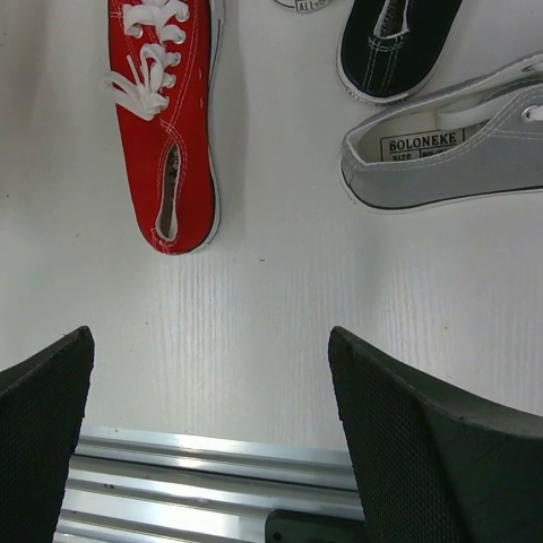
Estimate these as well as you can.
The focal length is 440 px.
**Passing an item from the spot of the black sneaker at <393, 39> to the spot of the red shoe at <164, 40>, which image direction does it move: right or left?
[1] right [2] left**
2

**If I put my fingers on the left side of the black sneaker at <393, 39>, from the camera's view, are they between the black sneaker at <393, 39> and the red shoe?
[1] no [2] yes**
2

**If you index the photo as a matrix with rows counted from the top, does the red shoe sit in a later row than the grey sneaker at <491, 135>?
[1] yes [2] no**
2

**If the picture were mirrored top-to-bottom, would the red shoe then sit nearer the top edge than the grey sneaker at <491, 135>?
[1] yes [2] no**
2

